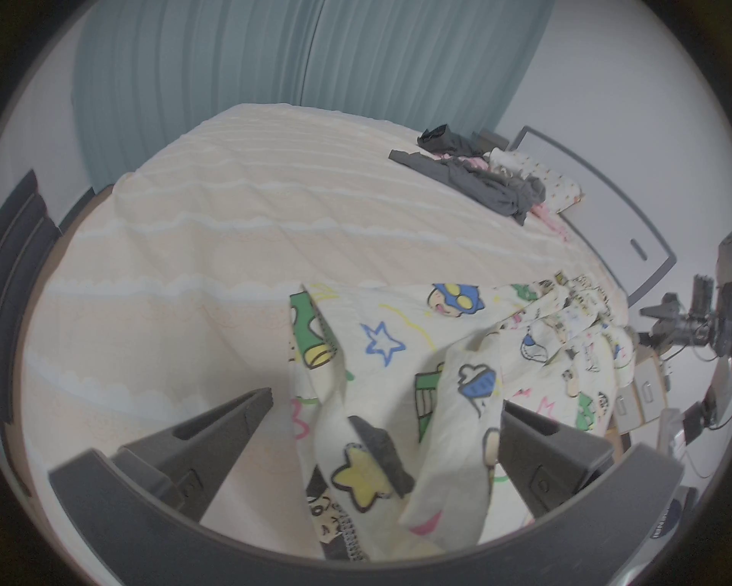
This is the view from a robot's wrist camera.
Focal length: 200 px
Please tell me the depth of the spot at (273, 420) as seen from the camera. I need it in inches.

3.1 inches

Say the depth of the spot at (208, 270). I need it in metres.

0.118 metres

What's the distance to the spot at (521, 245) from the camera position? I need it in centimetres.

30.5 centimetres

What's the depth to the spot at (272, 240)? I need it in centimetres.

15.1 centimetres

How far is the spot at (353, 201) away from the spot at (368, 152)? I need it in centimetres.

24.8 centimetres

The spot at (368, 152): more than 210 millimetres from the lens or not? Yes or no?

yes

